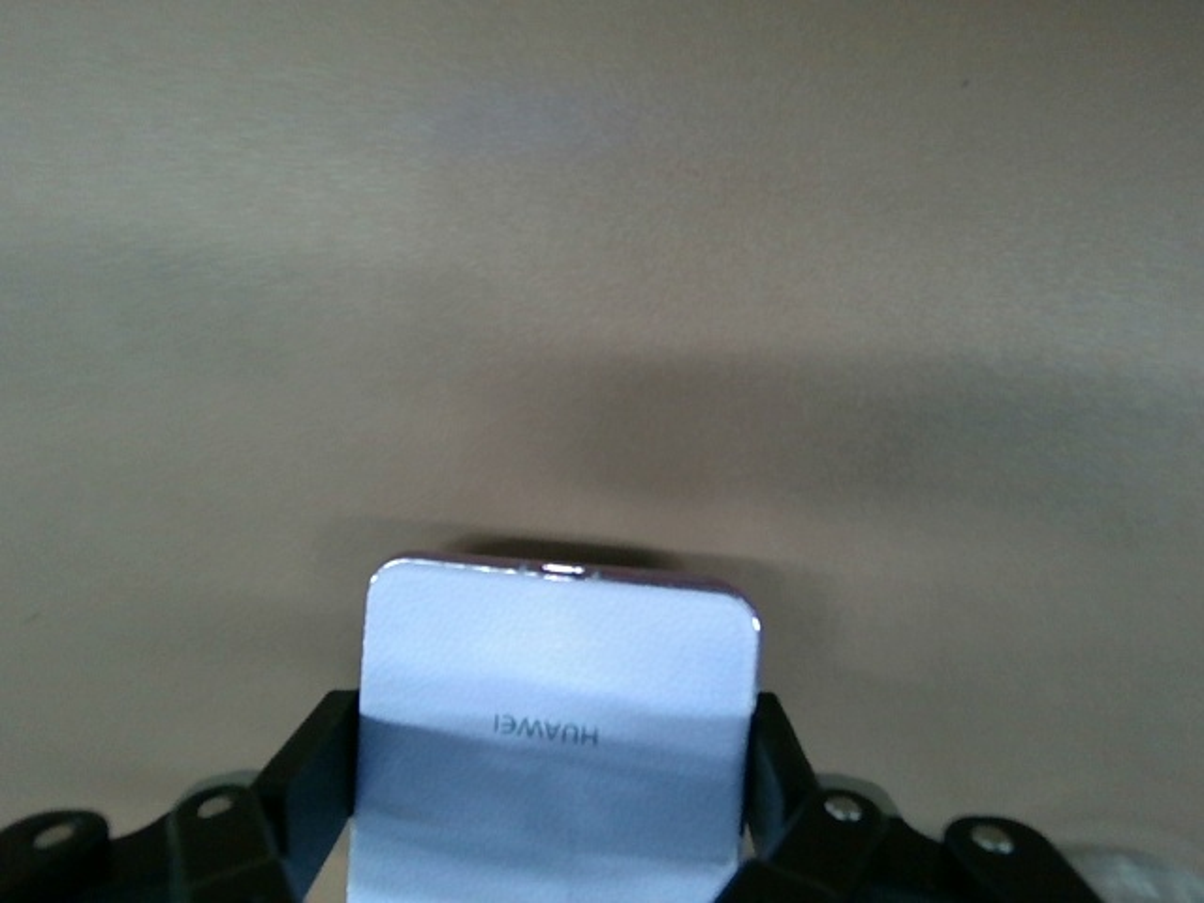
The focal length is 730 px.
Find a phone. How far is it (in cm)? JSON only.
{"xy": [557, 706], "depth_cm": 13.3}
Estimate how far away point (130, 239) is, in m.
0.155
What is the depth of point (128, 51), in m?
0.148
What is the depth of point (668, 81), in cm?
14.4
